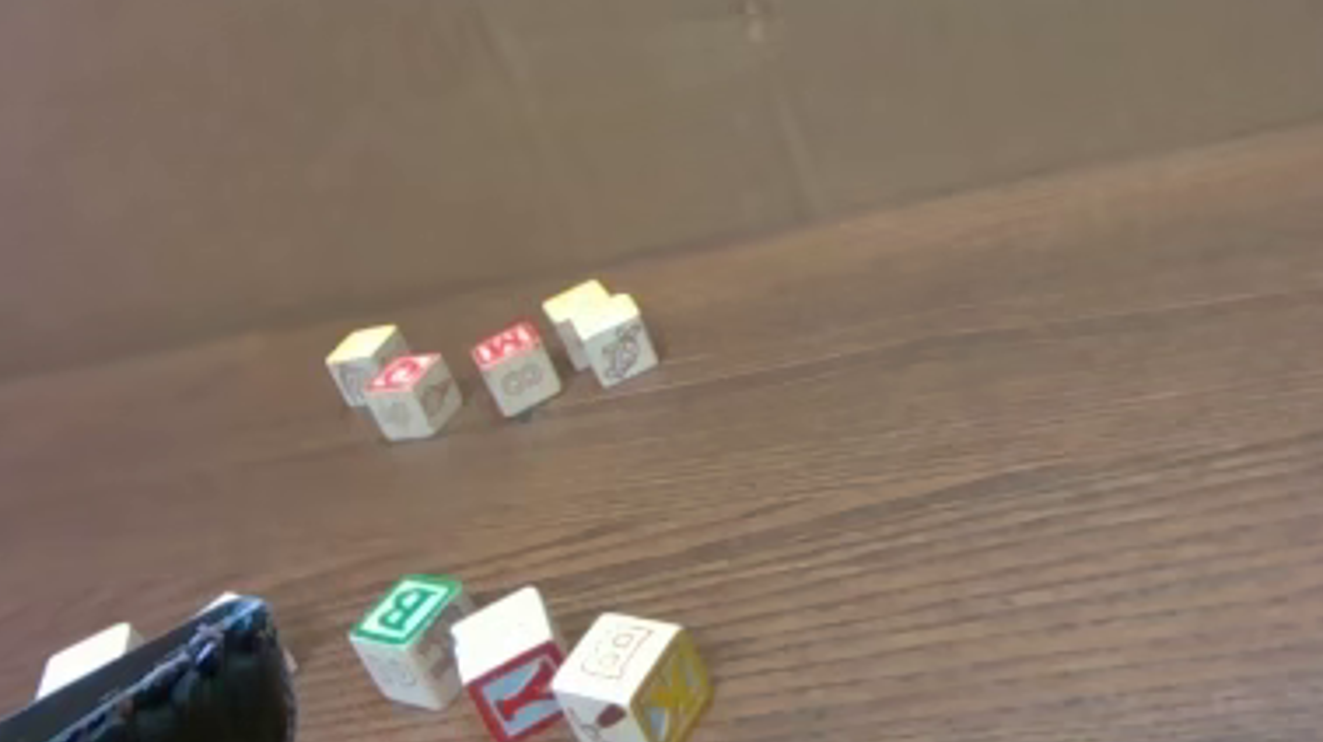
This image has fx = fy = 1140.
will need to grip one of the blocks, how wide is it
Give it in centimetres. Number only. Answer: 3.2
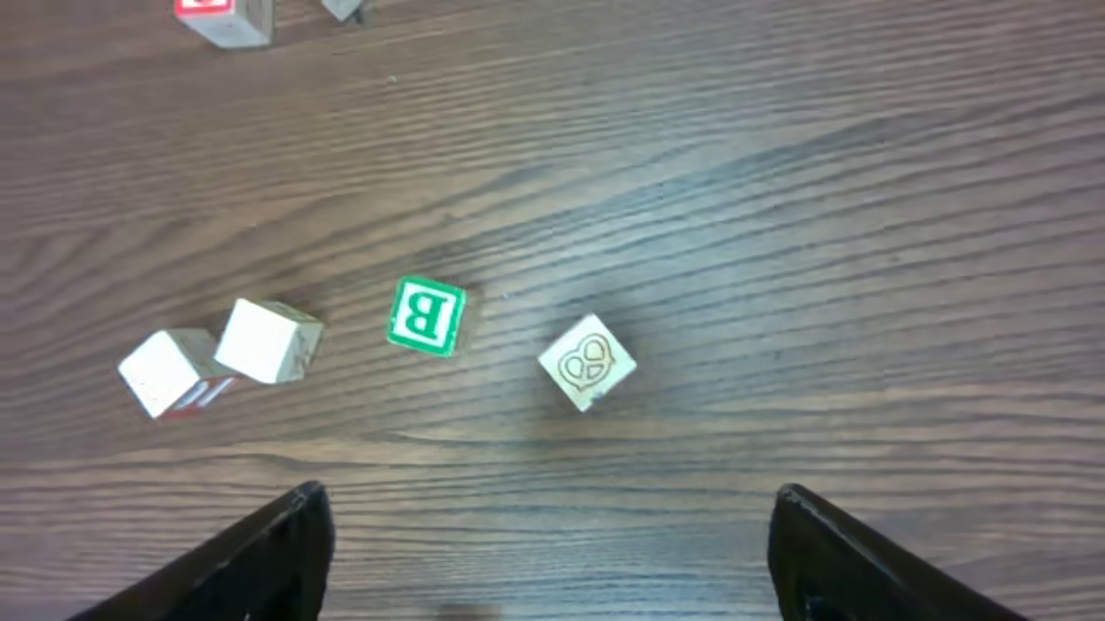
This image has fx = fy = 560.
will need to grip the cream block, how wide is it
Give it in centimetres. Number only. Answer: 3.0
